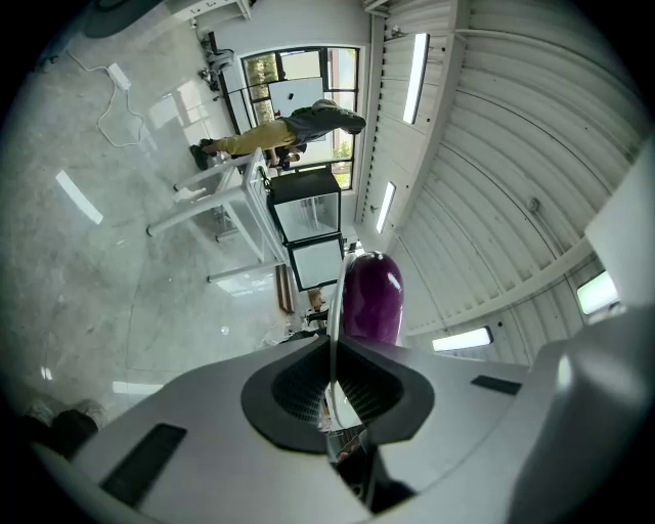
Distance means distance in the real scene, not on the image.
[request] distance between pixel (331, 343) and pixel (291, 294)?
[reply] 4.03 metres
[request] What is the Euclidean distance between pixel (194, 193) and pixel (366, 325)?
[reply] 1.87 metres
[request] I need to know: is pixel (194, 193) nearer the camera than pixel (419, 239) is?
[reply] yes
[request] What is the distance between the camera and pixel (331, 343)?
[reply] 0.10 metres
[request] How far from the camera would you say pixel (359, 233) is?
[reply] 5.19 metres
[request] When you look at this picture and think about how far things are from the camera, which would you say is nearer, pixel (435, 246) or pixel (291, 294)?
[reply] pixel (435, 246)
